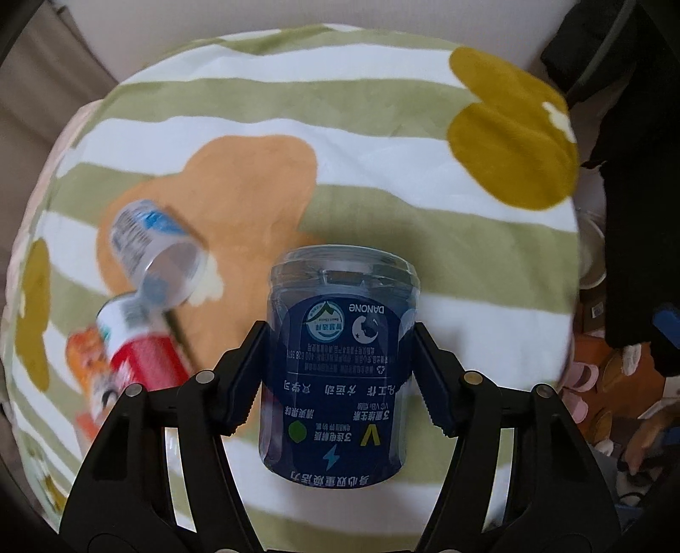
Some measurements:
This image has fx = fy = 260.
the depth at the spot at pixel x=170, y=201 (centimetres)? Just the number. 17.2
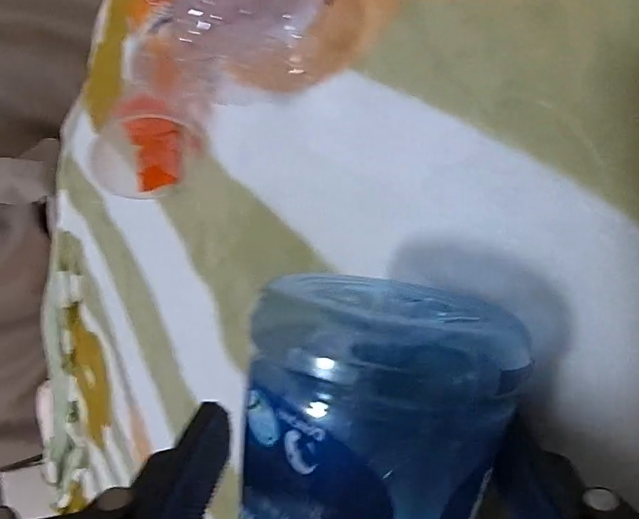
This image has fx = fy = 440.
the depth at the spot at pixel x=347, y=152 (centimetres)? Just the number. 14.3
